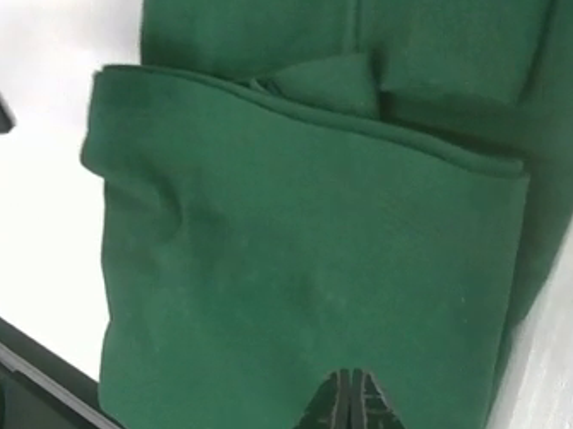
Input: Camera distance of point (313,325)?
1. 25.5 cm 2. 12.9 cm
Output: 1. 25.5 cm
Input: Tell me how far into the scene point (419,11) sits, measured from the camera.
1. 21.0 cm 2. 42.8 cm
Output: 1. 21.0 cm
Input: How far is point (45,11) from me, looking through this camera?
1. 36.1 cm 2. 69.4 cm 3. 18.8 cm 4. 9.8 cm
Output: 1. 36.1 cm
Input: From the camera, how far is point (82,354)?
1. 37.6 cm 2. 71.1 cm
Output: 1. 37.6 cm
Input: please estimate depth for point (300,187)
1. 8.6 cm 2. 24.9 cm 3. 14.7 cm
Output: 2. 24.9 cm
Input: I'm checking: point (491,224) further than 10 cm from the camera?
1. No 2. Yes
Output: 2. Yes
Input: Point (238,195) is how far from the camera?
1. 27.2 cm 2. 18.2 cm
Output: 1. 27.2 cm
